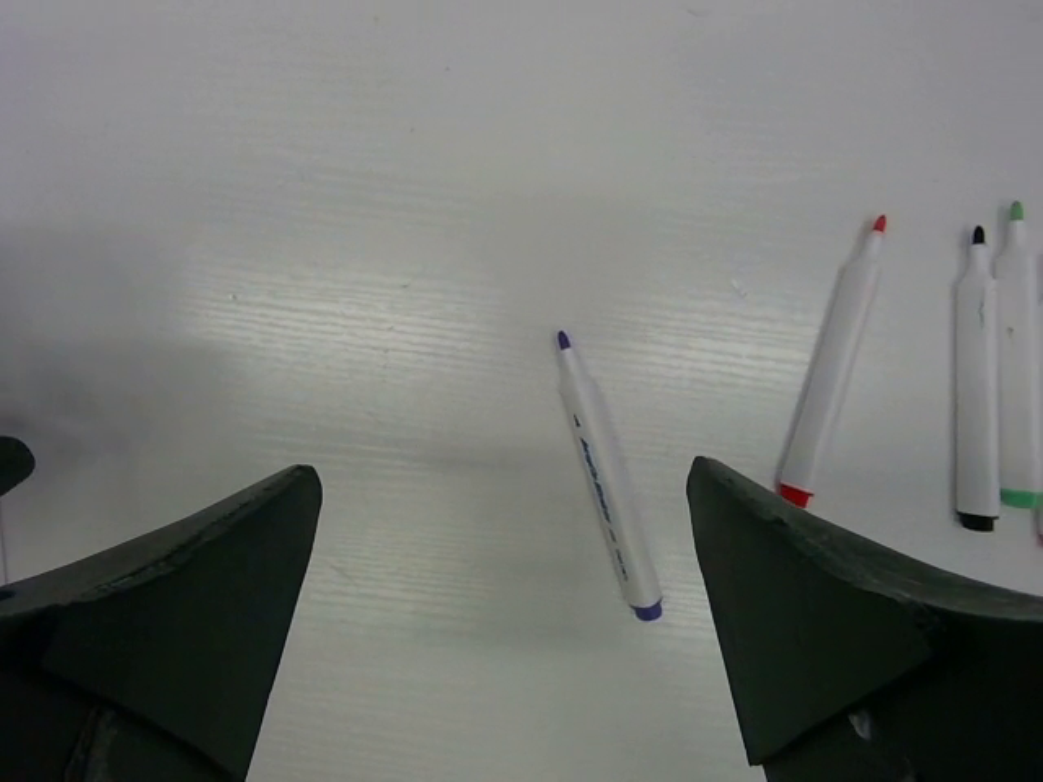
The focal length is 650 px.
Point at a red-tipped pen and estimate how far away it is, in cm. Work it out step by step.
Location: (831, 367)
Endpoints: (816, 353), (853, 364)
Size in pixels = √((853 − 816)² + (364 − 353)²) = 39 px
Actual size ≈ 1.4 cm
Distance = focal length × actual size ÷ size in pixels = 650 × 1.4 ÷ 39 = 23.3 cm
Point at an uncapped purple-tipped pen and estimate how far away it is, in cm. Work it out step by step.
Location: (607, 479)
Endpoints: (563, 332), (651, 621)
Size in pixels = √((651 − 563)² + (621 − 332)²) = 302 px
Actual size ≈ 11.2 cm
Distance = focal length × actual size ÷ size in pixels = 650 × 11.2 ÷ 302 = 24.1 cm
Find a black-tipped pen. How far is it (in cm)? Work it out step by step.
Location: (976, 383)
Endpoints: (977, 227), (977, 531)
Size in pixels = 531 − 227 = 304 px
Actual size ≈ 11.2 cm
Distance = focal length × actual size ÷ size in pixels = 650 × 11.2 ÷ 304 = 23.9 cm
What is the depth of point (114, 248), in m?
0.24
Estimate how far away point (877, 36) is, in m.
0.24
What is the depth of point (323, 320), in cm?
24.3
